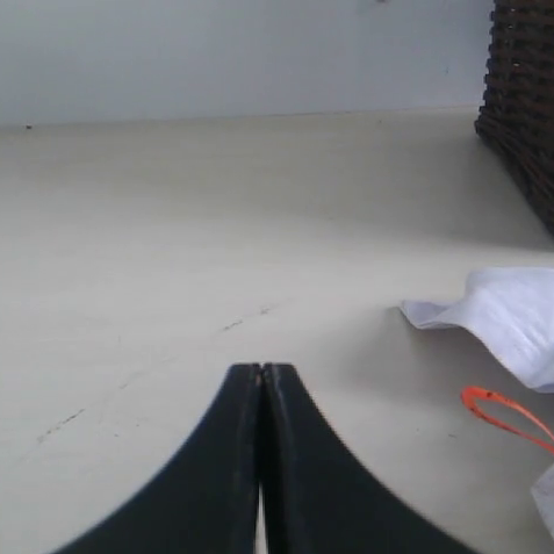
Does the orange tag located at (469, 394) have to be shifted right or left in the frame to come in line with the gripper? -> left
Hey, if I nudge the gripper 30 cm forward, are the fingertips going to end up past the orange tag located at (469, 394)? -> Yes
